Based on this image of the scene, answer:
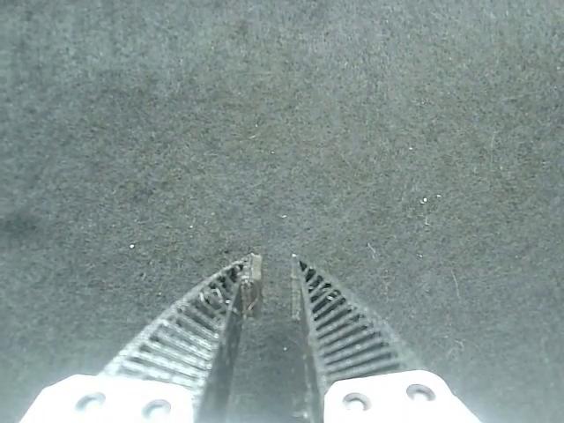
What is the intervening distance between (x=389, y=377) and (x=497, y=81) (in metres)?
0.130

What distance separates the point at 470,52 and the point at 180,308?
0.474 ft

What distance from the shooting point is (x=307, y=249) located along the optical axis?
149mm

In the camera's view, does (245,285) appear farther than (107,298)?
No

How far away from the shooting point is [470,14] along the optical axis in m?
0.161

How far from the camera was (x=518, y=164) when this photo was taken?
0.152m

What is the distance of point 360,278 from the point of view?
0.482 feet

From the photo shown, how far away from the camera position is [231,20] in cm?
16.2

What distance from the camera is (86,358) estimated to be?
14.4cm

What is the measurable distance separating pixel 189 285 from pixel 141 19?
108mm

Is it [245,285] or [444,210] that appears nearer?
[245,285]

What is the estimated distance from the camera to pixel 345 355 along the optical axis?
0.089 meters

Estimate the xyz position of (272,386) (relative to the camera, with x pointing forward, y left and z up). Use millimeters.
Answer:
(142, 2, -64)

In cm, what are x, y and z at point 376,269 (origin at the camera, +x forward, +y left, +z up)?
(14.7, -3.6, -2.3)

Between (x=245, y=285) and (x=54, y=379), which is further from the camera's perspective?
(x=54, y=379)

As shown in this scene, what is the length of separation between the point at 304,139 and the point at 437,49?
0.064 metres

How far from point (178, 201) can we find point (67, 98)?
2.40 inches

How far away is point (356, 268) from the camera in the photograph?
0.147 m

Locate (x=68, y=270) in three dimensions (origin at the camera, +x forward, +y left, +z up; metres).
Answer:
(0.149, 0.078, -0.024)

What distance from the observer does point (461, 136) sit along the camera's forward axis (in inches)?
6.07

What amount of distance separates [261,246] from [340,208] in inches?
1.30
